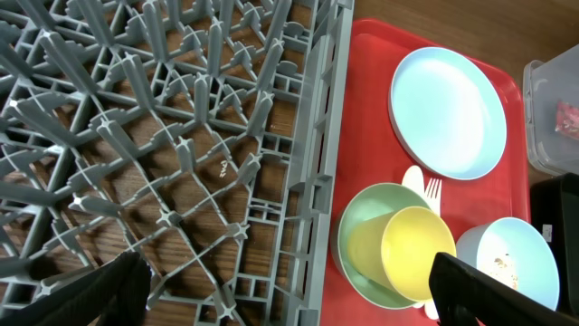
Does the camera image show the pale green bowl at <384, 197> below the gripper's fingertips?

No.

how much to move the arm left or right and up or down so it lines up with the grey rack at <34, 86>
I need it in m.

0.225 m to the left / 0.021 m up.

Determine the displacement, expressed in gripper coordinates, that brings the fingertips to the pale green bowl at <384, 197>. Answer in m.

0.101 m to the right / 0.097 m down / 0.192 m forward.

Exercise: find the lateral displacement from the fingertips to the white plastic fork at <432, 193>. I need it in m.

0.176 m to the right.

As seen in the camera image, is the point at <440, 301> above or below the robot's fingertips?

Below.

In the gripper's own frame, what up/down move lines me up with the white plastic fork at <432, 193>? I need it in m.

0.119 m down.

